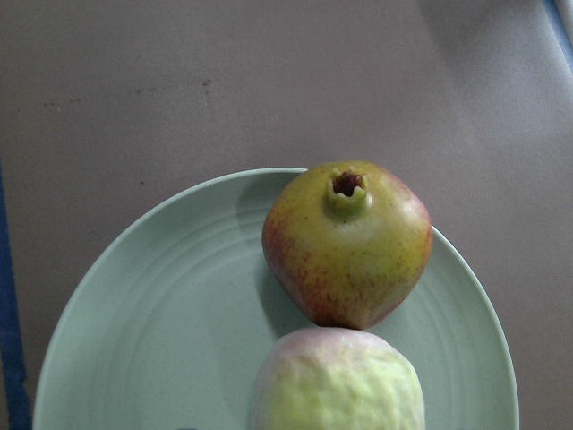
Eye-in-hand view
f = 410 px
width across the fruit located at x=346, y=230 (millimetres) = 71
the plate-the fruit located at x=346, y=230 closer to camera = fruit
